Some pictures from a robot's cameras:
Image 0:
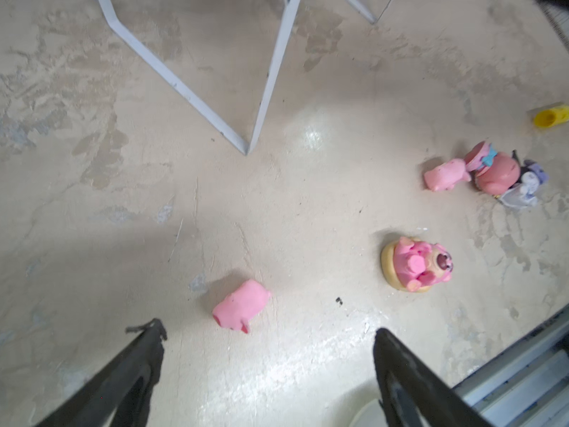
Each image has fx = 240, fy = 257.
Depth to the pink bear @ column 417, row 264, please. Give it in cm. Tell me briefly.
I'd estimate 24.1 cm.
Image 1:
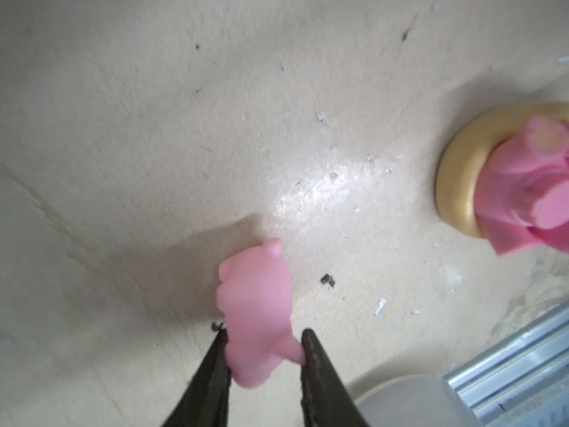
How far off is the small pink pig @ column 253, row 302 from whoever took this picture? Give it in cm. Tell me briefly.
It's roughly 7.7 cm from the lens.
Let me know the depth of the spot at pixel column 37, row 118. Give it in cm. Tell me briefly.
Approximately 6.5 cm.
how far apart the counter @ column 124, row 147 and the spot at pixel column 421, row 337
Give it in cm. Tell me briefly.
It's about 17.2 cm.
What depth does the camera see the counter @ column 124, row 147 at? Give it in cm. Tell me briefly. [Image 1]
It's about 7.4 cm away.
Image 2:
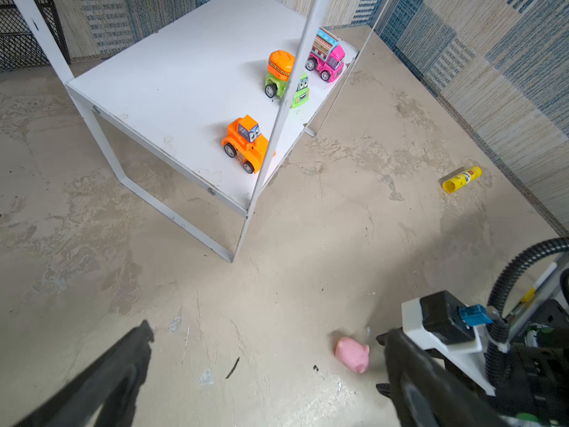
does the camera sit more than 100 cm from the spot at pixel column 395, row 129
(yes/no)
No
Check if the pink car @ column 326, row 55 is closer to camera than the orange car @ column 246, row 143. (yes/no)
No
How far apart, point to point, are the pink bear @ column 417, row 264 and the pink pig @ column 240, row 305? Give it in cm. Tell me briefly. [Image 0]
Best guess: 17.1 cm.
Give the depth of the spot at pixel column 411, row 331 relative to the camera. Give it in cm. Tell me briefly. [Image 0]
Around 25.9 cm.
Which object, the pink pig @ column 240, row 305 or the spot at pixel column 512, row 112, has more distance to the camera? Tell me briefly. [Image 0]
the spot at pixel column 512, row 112
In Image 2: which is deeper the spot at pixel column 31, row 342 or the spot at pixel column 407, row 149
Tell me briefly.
The spot at pixel column 407, row 149 is deeper.
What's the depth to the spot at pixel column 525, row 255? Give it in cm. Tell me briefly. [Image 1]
Depth: 14.2 cm.
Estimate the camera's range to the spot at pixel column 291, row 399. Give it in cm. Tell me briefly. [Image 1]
Its depth is about 13.7 cm.
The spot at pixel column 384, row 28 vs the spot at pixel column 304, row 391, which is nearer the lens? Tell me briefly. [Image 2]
It's the spot at pixel column 304, row 391.
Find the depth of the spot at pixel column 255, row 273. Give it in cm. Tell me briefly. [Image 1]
It's about 7.9 cm away.
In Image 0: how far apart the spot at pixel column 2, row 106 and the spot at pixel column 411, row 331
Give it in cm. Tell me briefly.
Estimated: 44.6 cm.
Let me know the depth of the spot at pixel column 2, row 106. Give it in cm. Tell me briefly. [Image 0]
Maybe 20.0 cm.
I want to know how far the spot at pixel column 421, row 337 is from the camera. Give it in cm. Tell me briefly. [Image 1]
14.6 cm, roughly.
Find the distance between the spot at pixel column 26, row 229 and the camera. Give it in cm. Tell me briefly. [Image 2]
Somewhere near 28.5 cm.
